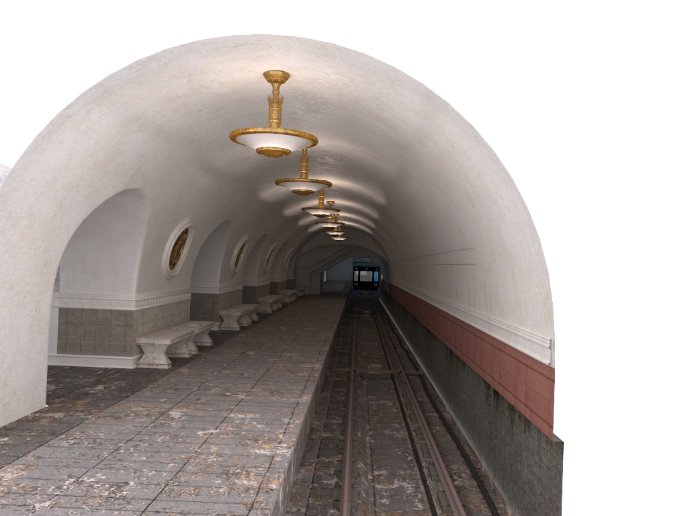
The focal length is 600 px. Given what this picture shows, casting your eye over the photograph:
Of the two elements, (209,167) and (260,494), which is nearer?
(260,494)

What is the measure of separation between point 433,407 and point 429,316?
3241mm

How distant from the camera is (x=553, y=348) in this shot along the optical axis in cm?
558

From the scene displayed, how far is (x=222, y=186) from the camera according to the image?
11861 mm

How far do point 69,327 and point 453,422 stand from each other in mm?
7034

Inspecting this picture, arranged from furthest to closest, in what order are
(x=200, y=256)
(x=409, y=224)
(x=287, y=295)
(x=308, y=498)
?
(x=287, y=295), (x=200, y=256), (x=409, y=224), (x=308, y=498)

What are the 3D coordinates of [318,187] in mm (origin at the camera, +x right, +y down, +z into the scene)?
(-448, -1216, 10317)

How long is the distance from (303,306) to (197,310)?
34.7 ft

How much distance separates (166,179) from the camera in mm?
9195

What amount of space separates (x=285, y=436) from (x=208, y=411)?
1392 millimetres

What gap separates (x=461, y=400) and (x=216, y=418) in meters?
5.28

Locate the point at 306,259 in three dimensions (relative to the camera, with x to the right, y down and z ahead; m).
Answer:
(-2.22, 0.06, 35.46)

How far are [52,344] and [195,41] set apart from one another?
6597 mm

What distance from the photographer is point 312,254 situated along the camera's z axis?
35449 millimetres

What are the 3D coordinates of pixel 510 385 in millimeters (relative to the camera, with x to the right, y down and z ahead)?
(1979, 1509, 7062)

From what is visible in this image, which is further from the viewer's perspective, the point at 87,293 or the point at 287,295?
the point at 287,295

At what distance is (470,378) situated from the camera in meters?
10.0

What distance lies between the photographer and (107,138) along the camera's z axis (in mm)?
6798

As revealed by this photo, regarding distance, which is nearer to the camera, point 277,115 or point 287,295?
point 277,115

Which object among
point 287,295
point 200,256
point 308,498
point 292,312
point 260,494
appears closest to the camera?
point 260,494

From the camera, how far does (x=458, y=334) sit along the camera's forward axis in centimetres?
1079

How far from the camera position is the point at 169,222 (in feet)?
35.0

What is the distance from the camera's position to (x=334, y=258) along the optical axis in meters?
36.2
